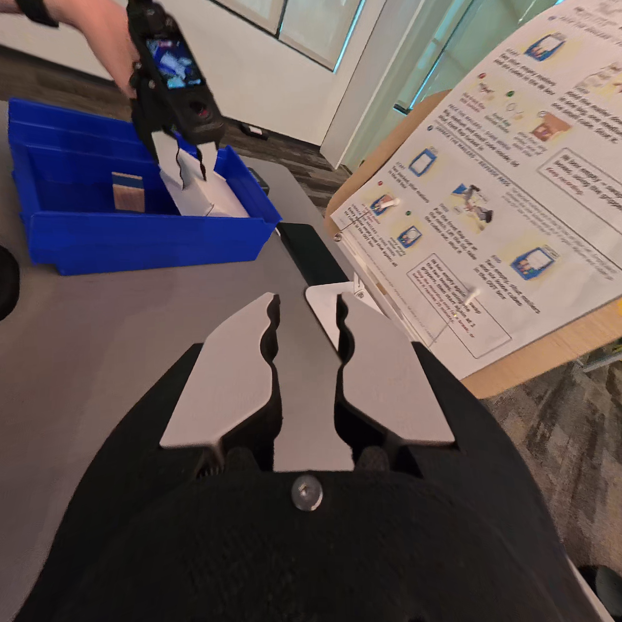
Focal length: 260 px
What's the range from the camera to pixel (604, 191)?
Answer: 24 centimeters
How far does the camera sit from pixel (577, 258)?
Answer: 25 centimeters
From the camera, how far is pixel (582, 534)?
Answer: 140 centimeters
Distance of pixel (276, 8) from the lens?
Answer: 219 centimeters
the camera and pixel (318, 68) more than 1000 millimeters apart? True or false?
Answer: true
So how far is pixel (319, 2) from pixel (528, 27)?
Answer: 314 centimeters
